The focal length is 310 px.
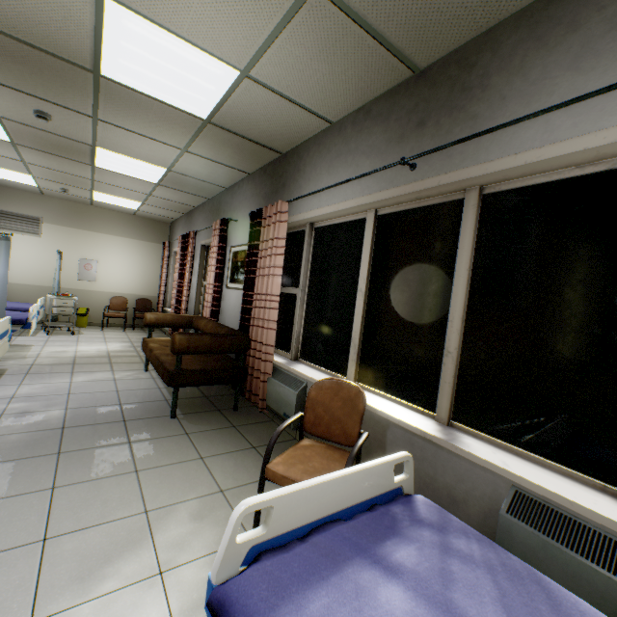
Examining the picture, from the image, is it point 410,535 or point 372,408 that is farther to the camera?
point 372,408

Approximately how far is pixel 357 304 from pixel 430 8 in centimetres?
206

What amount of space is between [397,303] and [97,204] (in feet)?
29.2

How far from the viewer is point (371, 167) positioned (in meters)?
2.69

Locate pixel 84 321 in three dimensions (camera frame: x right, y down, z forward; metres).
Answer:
(-5.98, 0.35, 8.23)

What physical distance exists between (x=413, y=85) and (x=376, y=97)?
0.39m

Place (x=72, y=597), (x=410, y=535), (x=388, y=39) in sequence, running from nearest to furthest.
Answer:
(x=410, y=535), (x=72, y=597), (x=388, y=39)

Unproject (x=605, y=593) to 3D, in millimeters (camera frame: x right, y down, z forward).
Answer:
(1206, 1155, 1251)

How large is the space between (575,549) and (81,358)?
6.47 meters

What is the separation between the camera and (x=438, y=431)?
1.99 metres

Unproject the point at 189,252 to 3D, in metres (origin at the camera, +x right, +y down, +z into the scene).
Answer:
(-2.60, -1.23, 6.75)

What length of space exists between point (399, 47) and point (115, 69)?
7.97ft

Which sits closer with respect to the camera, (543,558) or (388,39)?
(543,558)

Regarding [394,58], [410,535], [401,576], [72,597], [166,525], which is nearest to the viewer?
[401,576]

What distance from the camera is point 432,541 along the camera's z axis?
118 cm

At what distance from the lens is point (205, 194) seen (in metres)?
6.09

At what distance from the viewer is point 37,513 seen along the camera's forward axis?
187 centimetres

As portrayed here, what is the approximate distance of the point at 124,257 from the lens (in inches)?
353

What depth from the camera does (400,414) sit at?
88.0 inches

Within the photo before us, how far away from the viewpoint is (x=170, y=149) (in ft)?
13.9

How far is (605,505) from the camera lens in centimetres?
136

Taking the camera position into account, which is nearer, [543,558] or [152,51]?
[543,558]

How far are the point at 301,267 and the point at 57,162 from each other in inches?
193
